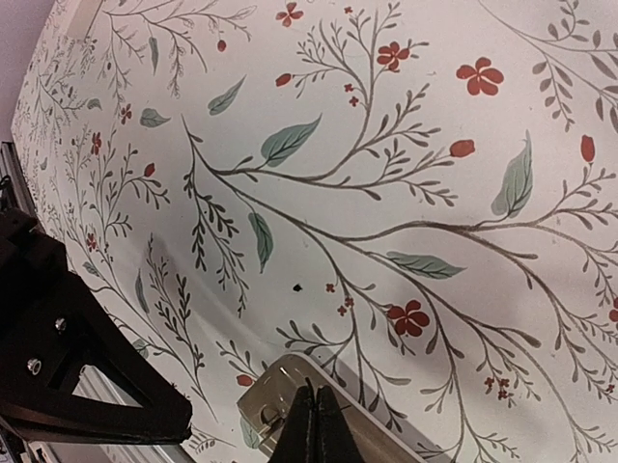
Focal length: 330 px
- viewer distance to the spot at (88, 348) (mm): 121
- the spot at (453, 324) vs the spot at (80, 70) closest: spot at (453, 324)
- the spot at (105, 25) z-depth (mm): 216
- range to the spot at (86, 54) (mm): 230
